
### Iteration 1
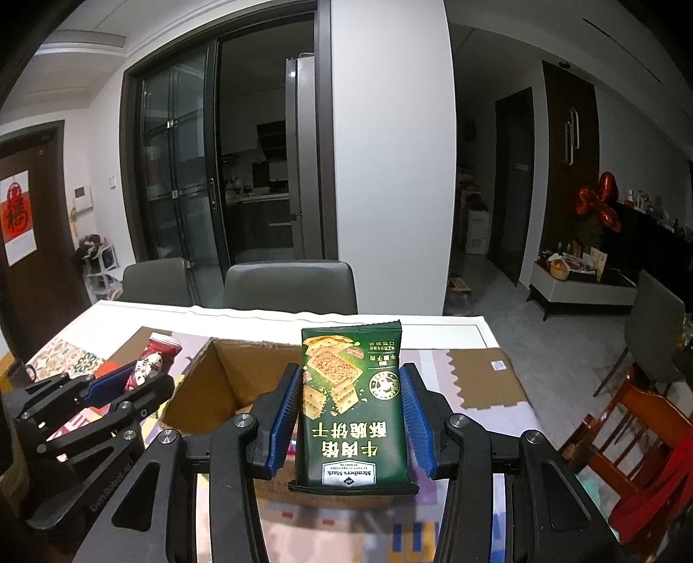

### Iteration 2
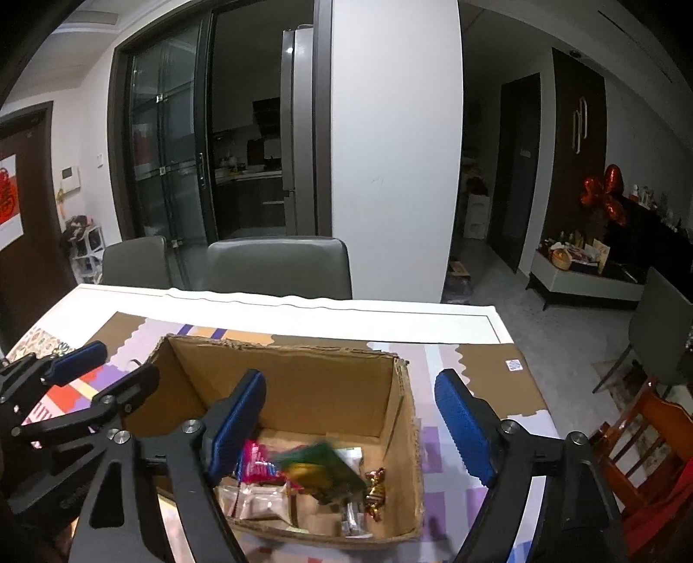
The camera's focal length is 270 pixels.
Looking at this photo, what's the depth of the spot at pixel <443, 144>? around 1014mm
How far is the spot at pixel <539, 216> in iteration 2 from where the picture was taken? around 1888mm
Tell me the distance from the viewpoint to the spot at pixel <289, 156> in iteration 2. around 1333mm
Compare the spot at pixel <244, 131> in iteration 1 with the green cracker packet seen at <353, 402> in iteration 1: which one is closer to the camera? the green cracker packet seen at <353, 402> in iteration 1
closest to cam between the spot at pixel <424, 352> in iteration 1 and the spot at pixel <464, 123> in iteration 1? the spot at pixel <424, 352> in iteration 1
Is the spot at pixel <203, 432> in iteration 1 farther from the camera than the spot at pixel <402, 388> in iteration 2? yes
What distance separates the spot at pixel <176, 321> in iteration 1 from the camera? around 647mm
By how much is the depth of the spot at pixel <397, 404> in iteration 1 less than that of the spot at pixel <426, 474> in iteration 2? 146mm
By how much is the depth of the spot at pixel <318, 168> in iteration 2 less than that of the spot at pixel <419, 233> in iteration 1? 176mm
